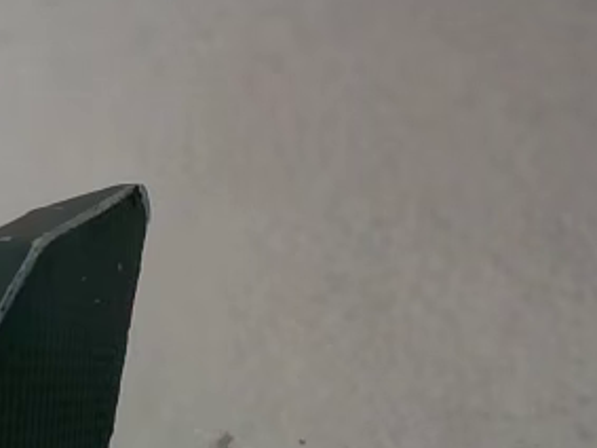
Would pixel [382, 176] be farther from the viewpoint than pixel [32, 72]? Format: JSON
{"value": false}
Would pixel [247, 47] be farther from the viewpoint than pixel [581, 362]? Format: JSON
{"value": true}
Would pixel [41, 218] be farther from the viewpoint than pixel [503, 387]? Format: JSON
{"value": false}
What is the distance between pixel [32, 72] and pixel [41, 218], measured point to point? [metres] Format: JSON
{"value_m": 0.179}
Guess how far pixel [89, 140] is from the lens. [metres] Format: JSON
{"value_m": 0.230}
